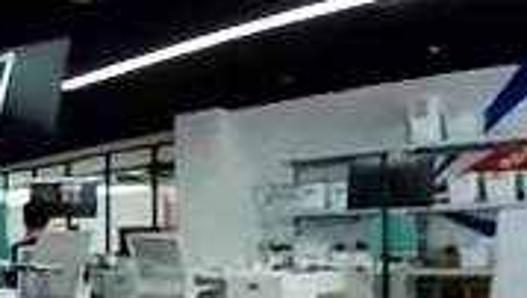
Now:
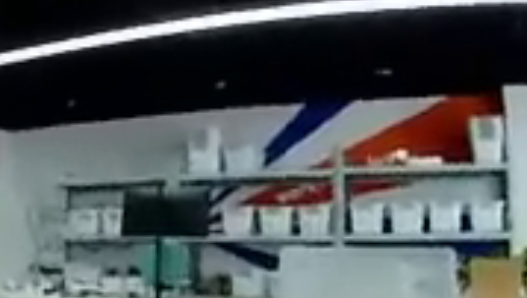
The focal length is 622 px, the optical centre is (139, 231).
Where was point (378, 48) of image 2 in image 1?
out of view
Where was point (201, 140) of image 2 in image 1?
[421, 107]
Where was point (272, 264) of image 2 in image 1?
[492, 231]
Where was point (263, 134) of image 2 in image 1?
[482, 98]
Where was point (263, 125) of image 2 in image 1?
[481, 88]
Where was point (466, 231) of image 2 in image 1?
out of view
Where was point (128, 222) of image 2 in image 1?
[353, 195]
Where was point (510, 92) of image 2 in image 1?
out of view
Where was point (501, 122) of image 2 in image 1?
out of view
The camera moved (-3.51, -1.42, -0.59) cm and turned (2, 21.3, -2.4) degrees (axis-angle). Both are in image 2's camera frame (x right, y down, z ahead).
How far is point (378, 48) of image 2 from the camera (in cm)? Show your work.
Same point in image 1: out of view, so can't triangulate
Depth ≈ 467.5 cm
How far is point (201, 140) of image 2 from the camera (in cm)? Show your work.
Same point in image 1: (421, 107)
Lens distortion: too large to triangulate
Depth ≈ 544.5 cm
